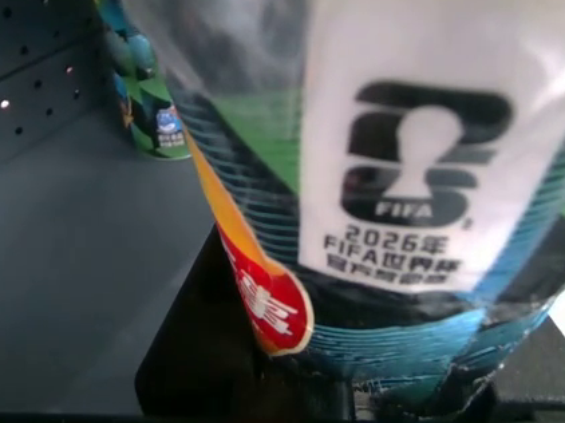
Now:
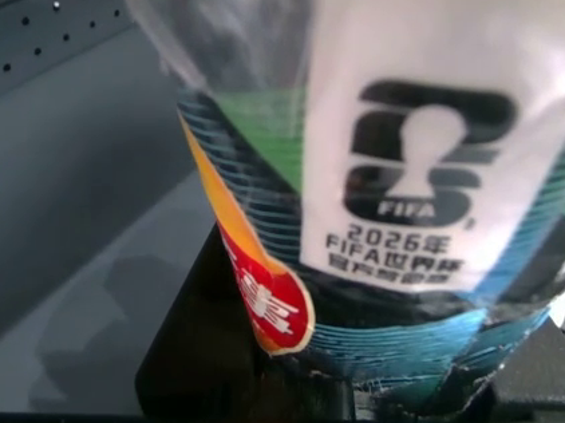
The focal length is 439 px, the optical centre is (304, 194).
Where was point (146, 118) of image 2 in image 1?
[161, 178]
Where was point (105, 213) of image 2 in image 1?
[125, 287]
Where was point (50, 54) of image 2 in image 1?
[60, 114]
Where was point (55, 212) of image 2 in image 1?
[74, 288]
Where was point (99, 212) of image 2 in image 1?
[119, 286]
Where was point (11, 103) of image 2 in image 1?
[22, 168]
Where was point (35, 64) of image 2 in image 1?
[46, 126]
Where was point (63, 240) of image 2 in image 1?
[84, 320]
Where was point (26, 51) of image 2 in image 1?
[36, 114]
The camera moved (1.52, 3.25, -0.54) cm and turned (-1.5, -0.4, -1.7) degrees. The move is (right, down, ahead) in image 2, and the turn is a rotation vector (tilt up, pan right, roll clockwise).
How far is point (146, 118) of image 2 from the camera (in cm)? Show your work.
Match in image 1: (161, 178)
Lens distortion: small
With the camera's turn undone = (161, 178) rotated by (1.5, 0.4, 1.7) degrees = (165, 162)
Parallax in y = 162 - 118 = 44 px
Pixels from centre = 162 - 194 = -32 px
Depth = (focal length * move down - pixels from centre * move ahead) / parallax = (439 * 3.25 - (-32) * (-0.54)) / 44 = (1426.75 - 17.28) / 44 = 1409.47 / 44 = 32.0 cm
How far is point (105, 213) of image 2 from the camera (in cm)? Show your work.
Match in image 1: (125, 287)
Lens distortion: small
With the camera's turn undone = (125, 287) rotated by (1.5, 0.4, 1.7) degrees = (127, 270)
Parallax in y = 270 - 213 = 57 px
Pixels from centre = 270 - 194 = 76 px
Depth = (focal length * move down - pixels from centre * move ahead) / parallax = (439 * 3.25 - 76 * (-0.54)) / 57 = (1426.75 - (-41.04)) / 57 = 1467.79 / 57 = 25.8 cm
